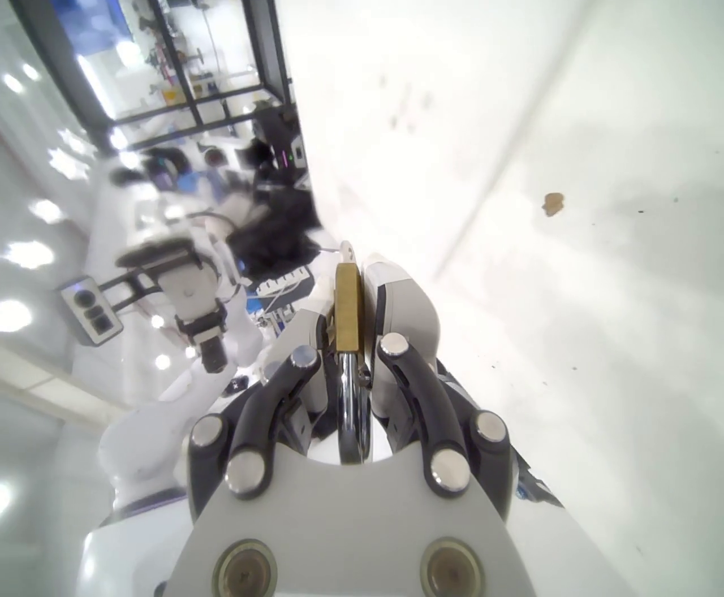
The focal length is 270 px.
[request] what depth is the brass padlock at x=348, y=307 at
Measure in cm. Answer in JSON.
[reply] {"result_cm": 9.5}
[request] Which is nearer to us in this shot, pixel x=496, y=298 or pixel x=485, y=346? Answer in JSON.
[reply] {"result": "pixel x=496, y=298"}
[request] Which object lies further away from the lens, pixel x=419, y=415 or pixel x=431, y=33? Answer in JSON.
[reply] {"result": "pixel x=431, y=33"}
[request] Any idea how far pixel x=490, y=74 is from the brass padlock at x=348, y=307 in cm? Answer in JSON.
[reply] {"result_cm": 15.8}
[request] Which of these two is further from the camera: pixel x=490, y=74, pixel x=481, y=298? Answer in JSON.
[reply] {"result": "pixel x=481, y=298"}
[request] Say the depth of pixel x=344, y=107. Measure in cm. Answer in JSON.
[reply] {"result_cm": 29.6}
